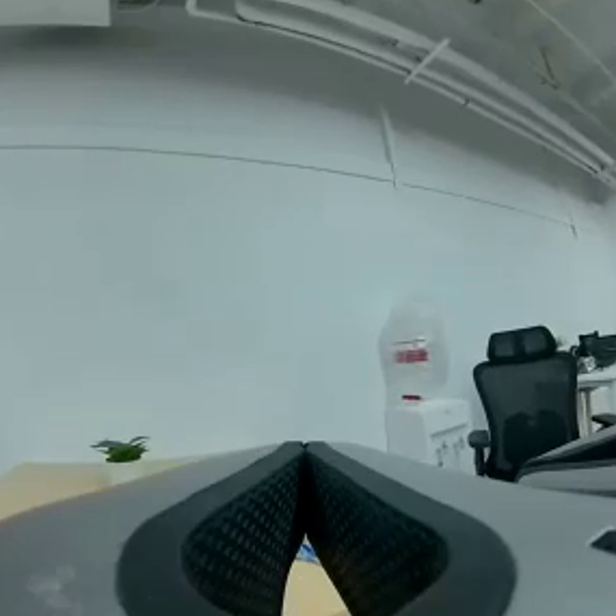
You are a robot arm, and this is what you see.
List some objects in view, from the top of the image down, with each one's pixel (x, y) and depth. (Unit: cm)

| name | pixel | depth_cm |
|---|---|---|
| black office chair | [526, 387] | 134.5 |
| green potted plant | [115, 450] | 77.8 |

